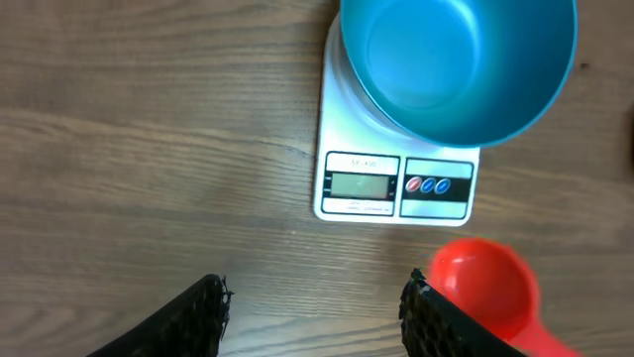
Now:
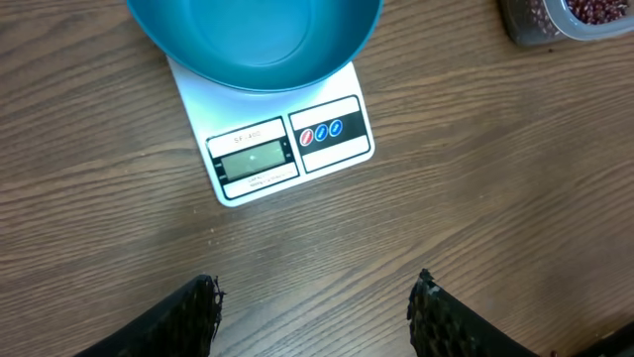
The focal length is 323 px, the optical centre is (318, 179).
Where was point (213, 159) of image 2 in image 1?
[326, 171]
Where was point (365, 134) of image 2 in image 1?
[465, 202]
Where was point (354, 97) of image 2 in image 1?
[470, 165]
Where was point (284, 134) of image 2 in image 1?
[396, 173]
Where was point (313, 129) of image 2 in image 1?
[422, 179]
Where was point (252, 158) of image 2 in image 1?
[359, 183]
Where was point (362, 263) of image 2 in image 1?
hidden
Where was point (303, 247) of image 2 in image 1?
[366, 282]
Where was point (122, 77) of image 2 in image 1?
[276, 69]
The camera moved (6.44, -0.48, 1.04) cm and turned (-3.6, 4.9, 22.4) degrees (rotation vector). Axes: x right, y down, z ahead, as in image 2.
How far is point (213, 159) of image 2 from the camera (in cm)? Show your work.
Match in image 1: (326, 171)
Lens distortion: small
With the camera's turn undone = (326, 171) rotated by (3.6, -4.9, -22.4) degrees = (291, 154)
Parallax in x = 291 - 213 = 78 px
Pixels from centre = 291 - 318 = -27 px
Depth = (focal length × move right - pixels from centre × move ahead) / parallax = (323 × 6.44 - (-27) × 1.04) / 78 = (2080.12 - (-28.08)) / 78 = 2108.2 / 78 = 27.0 cm
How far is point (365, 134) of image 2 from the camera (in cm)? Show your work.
Match in image 1: (465, 202)
Lens distortion: small
With the camera's turn undone = (465, 202) rotated by (3.6, -4.9, -22.4) degrees = (428, 131)
Parallax in x = 428 - 365 = 63 px
Pixels from centre = 428 - 318 = 110 px
Depth = (focal length × move right - pixels from centre × move ahead) / parallax = (323 × 6.44 - 110 × 1.04) / 63 = (2080.12 - 114.4) / 63 = 1965.72 / 63 = 31.2 cm
